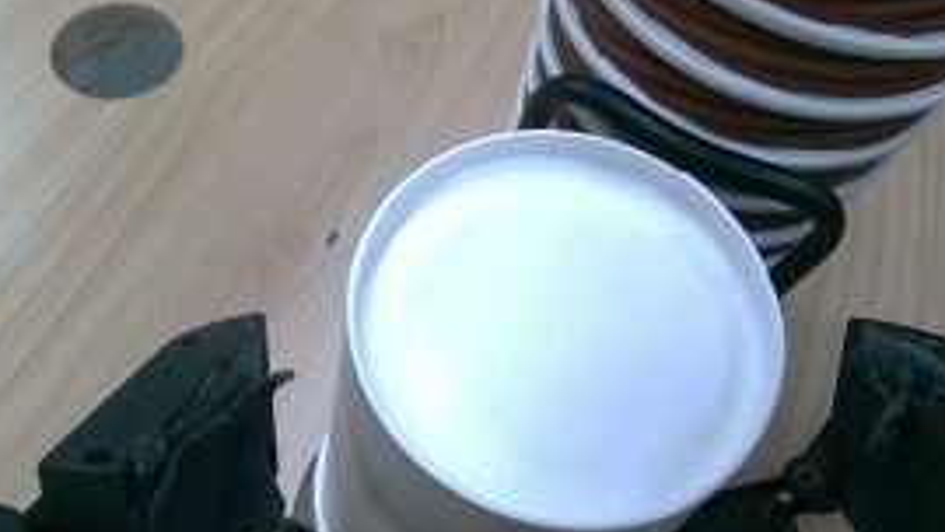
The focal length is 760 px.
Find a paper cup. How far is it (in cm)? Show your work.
Location: (561, 376)
Opposite edges: (370, 228), (677, 520)
Size in pixels = √((677 - 370)² + (520 - 228)²) = 424 px
Actual size ≈ 5.0 cm
Depth = focal length · actual size / size in pixels = 760 · 5.0 / 424 = 9.0 cm
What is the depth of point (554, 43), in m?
0.164
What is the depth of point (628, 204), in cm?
10.1
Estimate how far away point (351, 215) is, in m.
0.278
